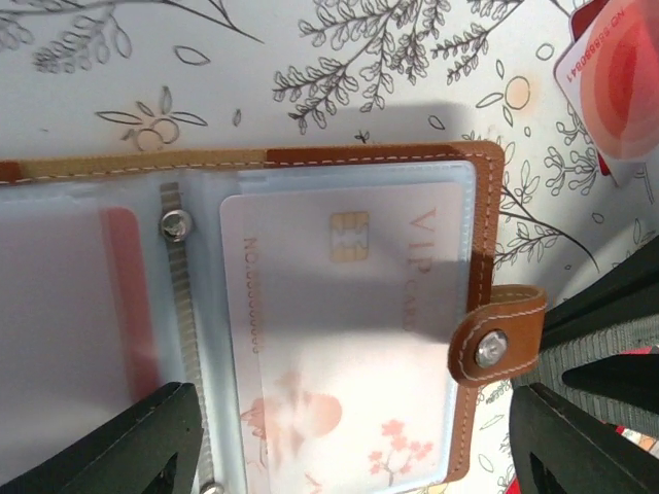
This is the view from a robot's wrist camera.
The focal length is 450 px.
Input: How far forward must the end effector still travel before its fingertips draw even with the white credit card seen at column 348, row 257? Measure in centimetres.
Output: 1.7 cm
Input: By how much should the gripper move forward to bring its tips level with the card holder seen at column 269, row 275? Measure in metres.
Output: 0.011 m
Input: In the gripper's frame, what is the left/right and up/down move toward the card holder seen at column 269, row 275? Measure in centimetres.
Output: Left by 1.9 cm and up by 2.6 cm
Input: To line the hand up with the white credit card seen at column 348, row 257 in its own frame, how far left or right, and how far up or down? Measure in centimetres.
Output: Left by 0.2 cm and up by 2.7 cm
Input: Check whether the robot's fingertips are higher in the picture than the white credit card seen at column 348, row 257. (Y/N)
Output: N
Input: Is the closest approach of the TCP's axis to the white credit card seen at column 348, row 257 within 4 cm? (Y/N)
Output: Y
